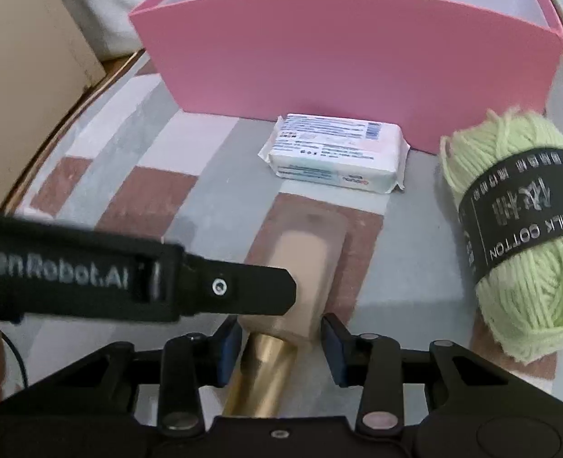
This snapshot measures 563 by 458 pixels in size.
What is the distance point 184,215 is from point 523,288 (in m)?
0.20

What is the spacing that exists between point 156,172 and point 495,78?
240mm

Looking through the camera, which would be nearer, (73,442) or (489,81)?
(73,442)

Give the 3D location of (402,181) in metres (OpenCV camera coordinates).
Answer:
(0.071, -0.029, 0.191)

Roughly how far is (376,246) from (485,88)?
10.7 cm

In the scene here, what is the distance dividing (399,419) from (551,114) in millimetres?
290

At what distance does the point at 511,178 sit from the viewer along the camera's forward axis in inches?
4.45

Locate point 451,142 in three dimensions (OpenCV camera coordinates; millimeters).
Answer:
(89, -46, 158)

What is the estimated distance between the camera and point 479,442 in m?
0.04

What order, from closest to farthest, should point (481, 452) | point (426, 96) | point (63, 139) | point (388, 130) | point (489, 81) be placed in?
1. point (481, 452)
2. point (489, 81)
3. point (426, 96)
4. point (388, 130)
5. point (63, 139)

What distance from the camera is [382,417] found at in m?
0.06

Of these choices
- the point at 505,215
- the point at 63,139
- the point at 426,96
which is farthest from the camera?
the point at 63,139

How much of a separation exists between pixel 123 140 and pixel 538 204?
319 mm

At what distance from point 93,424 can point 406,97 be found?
7.95 inches

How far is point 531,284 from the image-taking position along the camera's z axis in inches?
3.80

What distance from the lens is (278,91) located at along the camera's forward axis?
0.22 meters

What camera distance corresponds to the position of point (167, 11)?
18.4 cm

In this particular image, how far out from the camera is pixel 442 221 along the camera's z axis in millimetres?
180

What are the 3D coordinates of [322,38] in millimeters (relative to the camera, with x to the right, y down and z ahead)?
(23, -106, 166)

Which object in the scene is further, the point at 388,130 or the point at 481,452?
the point at 388,130

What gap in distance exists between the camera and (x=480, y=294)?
0.412 feet

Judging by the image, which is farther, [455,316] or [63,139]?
[63,139]

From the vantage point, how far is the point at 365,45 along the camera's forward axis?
0.521 ft
